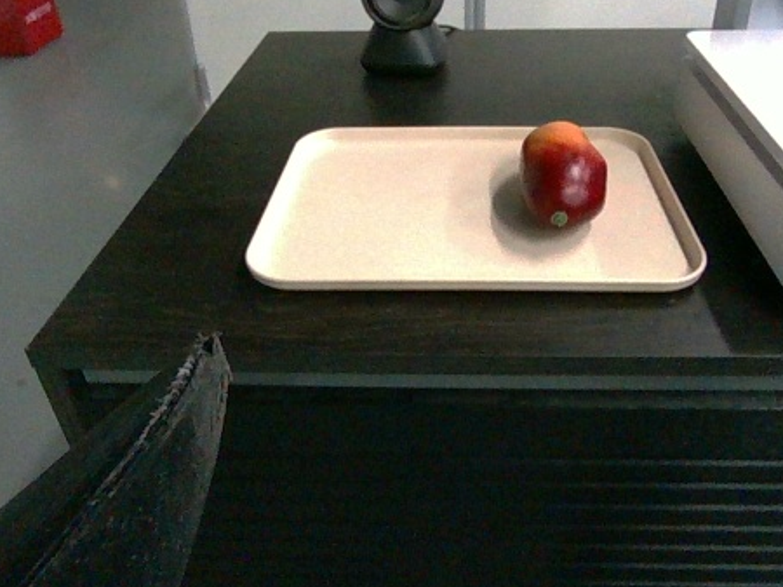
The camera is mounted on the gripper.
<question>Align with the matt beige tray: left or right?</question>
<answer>Left.</answer>
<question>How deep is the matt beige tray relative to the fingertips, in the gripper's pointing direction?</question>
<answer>Roughly 14.9 inches.</answer>
